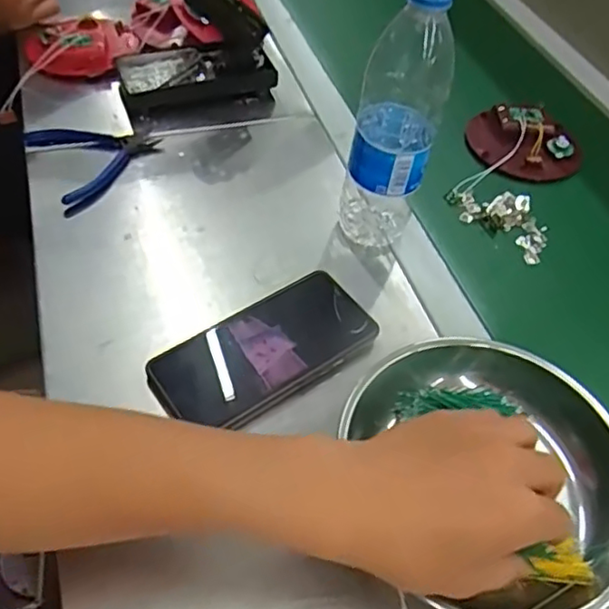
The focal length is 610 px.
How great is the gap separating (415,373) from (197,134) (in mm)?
358

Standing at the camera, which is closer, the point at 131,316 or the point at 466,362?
the point at 466,362

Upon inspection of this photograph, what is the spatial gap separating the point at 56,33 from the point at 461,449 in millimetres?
670

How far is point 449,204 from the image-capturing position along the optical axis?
0.603m

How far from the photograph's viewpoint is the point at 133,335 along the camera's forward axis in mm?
471

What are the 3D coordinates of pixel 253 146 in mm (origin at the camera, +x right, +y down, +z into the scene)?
(-53, -165, 639)

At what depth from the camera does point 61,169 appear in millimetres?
587

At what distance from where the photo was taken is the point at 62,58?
668mm

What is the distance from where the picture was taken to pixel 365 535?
0.296 metres

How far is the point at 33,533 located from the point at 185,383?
0.491ft

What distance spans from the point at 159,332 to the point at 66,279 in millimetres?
100

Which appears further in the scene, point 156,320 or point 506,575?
point 156,320

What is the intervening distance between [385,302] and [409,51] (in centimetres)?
25.5

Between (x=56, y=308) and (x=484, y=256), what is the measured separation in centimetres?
38.3

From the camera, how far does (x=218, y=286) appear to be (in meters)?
0.511

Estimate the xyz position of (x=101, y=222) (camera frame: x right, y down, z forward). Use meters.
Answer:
(-0.180, -0.073, 0.543)

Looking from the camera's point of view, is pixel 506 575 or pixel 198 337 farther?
pixel 198 337

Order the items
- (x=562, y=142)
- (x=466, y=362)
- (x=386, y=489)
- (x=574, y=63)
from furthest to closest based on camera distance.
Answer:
(x=574, y=63), (x=562, y=142), (x=466, y=362), (x=386, y=489)

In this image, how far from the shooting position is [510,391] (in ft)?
1.500

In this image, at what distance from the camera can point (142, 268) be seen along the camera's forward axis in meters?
0.515

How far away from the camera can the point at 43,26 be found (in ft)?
2.405

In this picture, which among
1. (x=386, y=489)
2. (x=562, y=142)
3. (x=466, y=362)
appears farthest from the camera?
(x=562, y=142)

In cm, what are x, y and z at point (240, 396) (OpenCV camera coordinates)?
(-4.5, 6.5, 43.4)
